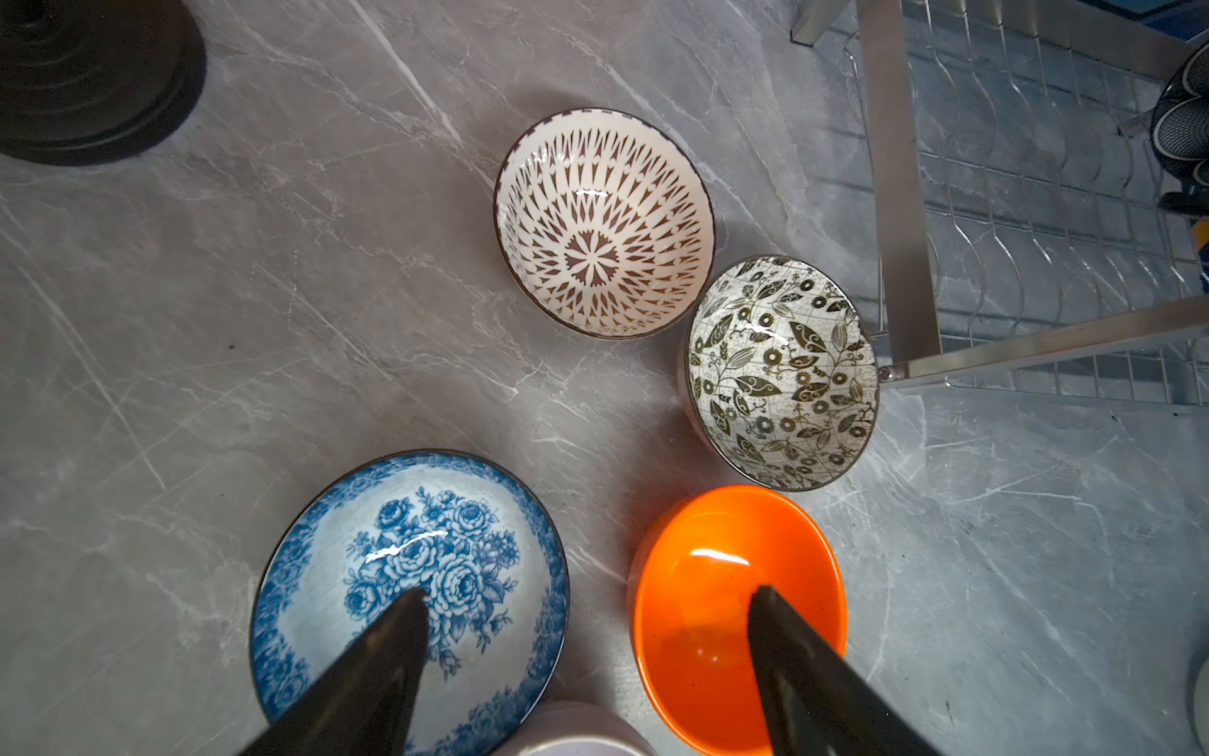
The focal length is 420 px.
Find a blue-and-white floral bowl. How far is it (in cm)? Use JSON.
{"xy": [430, 518], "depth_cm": 21.2}
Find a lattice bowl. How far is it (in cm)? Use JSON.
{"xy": [602, 200], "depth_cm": 25.2}
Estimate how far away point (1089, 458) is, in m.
0.35
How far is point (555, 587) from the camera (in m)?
0.19
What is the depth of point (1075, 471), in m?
0.34
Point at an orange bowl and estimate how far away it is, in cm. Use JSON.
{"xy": [737, 539], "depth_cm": 22.7}
